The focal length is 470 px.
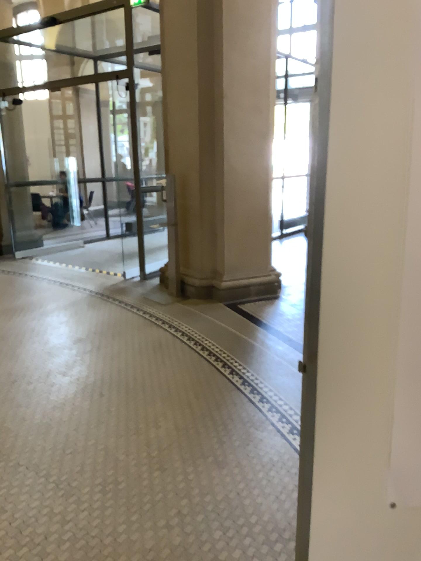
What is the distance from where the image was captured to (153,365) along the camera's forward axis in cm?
355

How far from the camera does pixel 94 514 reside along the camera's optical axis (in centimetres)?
206

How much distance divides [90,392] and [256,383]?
112 cm

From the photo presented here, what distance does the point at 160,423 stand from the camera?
2771 millimetres

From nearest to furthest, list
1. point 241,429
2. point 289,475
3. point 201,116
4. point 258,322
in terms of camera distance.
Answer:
point 289,475, point 241,429, point 258,322, point 201,116

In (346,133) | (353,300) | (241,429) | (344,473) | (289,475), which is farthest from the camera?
(241,429)

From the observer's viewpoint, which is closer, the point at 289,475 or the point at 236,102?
the point at 289,475

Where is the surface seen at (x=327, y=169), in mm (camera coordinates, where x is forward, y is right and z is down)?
(969, 237, -226)

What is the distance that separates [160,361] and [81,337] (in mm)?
885

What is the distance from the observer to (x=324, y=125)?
936 millimetres

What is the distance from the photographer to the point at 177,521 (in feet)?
6.62

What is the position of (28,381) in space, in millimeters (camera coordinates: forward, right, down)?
(3291, -1274, 714)

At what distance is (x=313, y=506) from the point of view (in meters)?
1.16

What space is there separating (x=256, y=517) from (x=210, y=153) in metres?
3.63

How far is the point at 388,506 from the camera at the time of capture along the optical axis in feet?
3.96

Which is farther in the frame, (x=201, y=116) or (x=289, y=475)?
(x=201, y=116)

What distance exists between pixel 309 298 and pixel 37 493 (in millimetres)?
1844

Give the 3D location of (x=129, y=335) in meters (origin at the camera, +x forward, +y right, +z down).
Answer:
(4.18, -0.72, 0.50)

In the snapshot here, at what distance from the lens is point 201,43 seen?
15.2ft

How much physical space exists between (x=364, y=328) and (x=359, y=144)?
1.33 ft

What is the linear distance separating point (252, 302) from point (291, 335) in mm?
953

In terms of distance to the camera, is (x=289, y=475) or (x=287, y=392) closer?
(x=289, y=475)

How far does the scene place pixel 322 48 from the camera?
0.90 m
